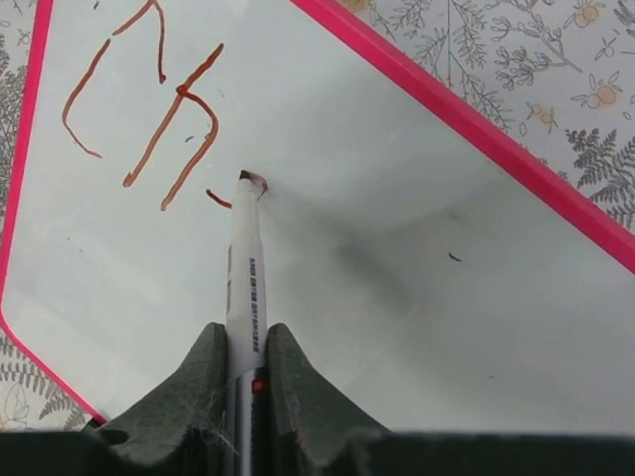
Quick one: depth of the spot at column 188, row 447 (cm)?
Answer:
From the look of it, the spot at column 188, row 447 is 6.6 cm from the camera.
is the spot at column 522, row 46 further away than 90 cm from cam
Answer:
no
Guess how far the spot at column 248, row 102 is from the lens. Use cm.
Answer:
From the viewpoint of this photo, the spot at column 248, row 102 is 16.7 cm away.
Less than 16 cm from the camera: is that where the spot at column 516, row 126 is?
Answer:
no
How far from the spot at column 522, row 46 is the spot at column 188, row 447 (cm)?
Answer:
The direct distance between the spot at column 188, row 447 and the spot at column 522, row 46 works out to 39.7 cm.
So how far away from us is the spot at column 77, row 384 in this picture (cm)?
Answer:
From where the picture was taken, the spot at column 77, row 384 is about 30.6 cm away.
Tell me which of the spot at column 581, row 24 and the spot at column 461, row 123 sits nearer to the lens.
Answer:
Comparing how far the spot at column 581, row 24 and the spot at column 461, row 123 are from the camera, the nearer is the spot at column 461, row 123.
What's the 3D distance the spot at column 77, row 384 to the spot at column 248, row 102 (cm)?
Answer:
The distance separating the spot at column 77, row 384 and the spot at column 248, row 102 is roughly 22.5 cm.
